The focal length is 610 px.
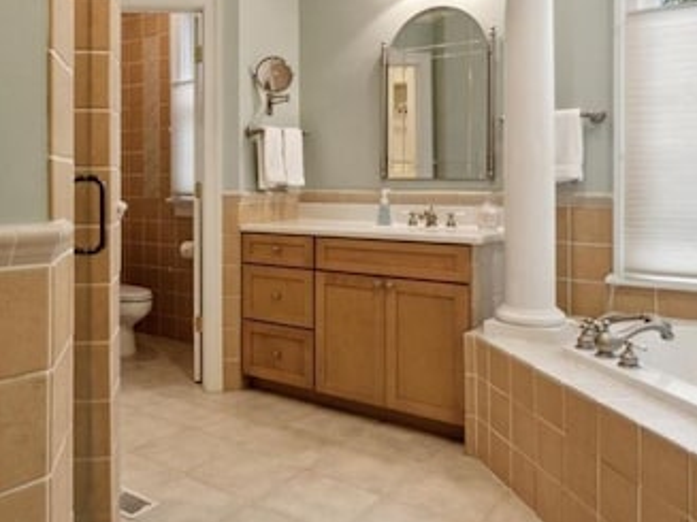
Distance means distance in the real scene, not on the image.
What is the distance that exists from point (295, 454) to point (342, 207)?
1.47 meters

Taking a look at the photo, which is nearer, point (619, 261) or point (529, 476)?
point (529, 476)

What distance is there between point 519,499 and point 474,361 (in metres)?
0.51

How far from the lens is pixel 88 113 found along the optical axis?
62.0 inches

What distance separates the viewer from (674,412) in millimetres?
1840

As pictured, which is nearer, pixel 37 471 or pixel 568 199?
pixel 37 471

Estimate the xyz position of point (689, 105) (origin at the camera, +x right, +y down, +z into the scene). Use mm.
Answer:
(1332, -641, 2697)

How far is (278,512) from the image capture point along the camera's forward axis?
210cm

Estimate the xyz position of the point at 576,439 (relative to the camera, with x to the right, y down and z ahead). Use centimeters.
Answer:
(64, 51, 202)

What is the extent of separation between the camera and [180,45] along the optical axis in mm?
4011

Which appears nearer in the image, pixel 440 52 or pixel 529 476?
pixel 529 476

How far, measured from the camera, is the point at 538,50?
2.46 meters

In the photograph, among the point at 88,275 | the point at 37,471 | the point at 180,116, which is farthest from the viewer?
the point at 180,116

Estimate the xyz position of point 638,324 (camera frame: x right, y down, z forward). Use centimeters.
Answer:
(104, 22, 256)

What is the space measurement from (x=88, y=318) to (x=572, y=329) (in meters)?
1.81

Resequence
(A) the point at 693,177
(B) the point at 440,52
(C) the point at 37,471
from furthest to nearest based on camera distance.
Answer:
(B) the point at 440,52, (A) the point at 693,177, (C) the point at 37,471

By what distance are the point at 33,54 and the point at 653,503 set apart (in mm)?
1733

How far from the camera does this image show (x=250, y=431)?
274cm

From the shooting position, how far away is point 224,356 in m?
3.23

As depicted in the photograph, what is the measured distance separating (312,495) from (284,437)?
19.5 inches

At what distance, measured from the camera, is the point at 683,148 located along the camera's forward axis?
273 centimetres

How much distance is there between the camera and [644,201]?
2824mm

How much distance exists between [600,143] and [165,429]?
2.26 m
